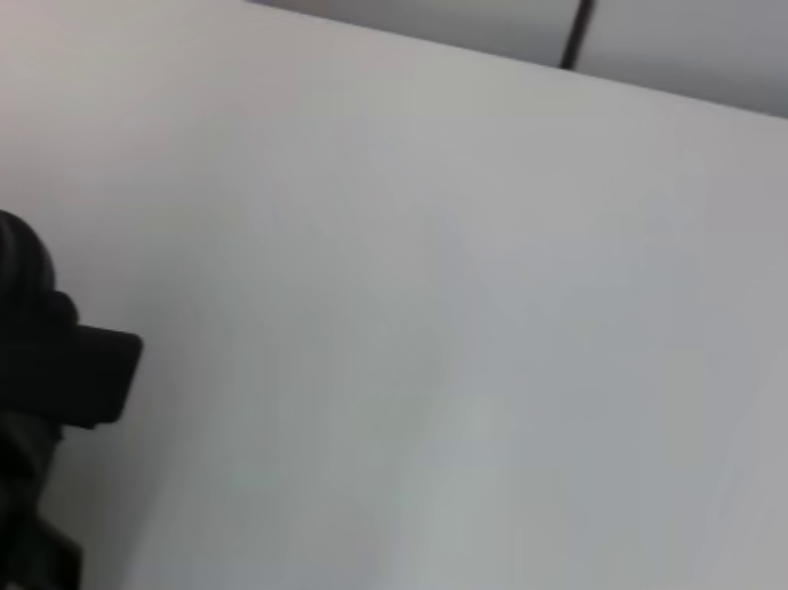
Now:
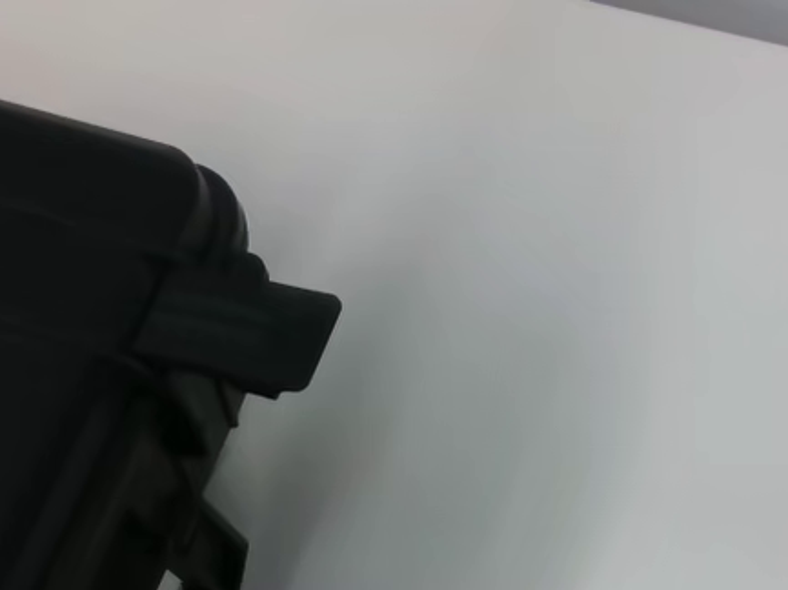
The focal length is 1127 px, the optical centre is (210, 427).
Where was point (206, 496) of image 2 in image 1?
[41, 510]
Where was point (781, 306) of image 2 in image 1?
[523, 291]
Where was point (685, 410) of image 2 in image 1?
[451, 388]
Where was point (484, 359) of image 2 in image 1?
[279, 358]
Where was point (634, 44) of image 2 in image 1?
[384, 64]
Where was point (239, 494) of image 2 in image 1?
[71, 501]
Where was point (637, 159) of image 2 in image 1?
[395, 168]
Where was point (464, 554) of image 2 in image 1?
[276, 534]
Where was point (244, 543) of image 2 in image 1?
[79, 549]
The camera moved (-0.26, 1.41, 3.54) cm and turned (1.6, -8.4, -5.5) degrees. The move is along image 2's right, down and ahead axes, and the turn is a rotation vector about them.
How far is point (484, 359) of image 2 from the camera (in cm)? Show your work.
Same point in image 1: (279, 358)
Lens distortion: small
Corrected for the turn = (279, 358) rotated by (-1.6, 8.4, 5.5) degrees = (452, 404)
Disparity in y = 404 - 359 = 45 px
Pixels from centre = 404 - 427 = -23 px
Depth = (focal length * move down - pixels from centre * move ahead) / disparity = (1127 * 1.41 - (-23) * 3.54) / 45 = (1589.07 - (-81.42)) / 45 = 1670.49 / 45 = 37.1 cm
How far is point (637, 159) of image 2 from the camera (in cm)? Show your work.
Same point in image 1: (395, 168)
Lens distortion: small
Corrected for the turn = (395, 168) rotated by (-1.6, 8.4, 5.5) degrees = (592, 219)
Disparity in y = 219 - 159 = 60 px
Pixels from centre = 219 - 427 = -208 px
Depth = (focal length * move down - pixels from centre * move ahead) / disparity = (1127 * 1.41 - (-208) * 3.54) / 60 = (1589.07 - (-736.32)) / 60 = 2325.39 / 60 = 38.8 cm
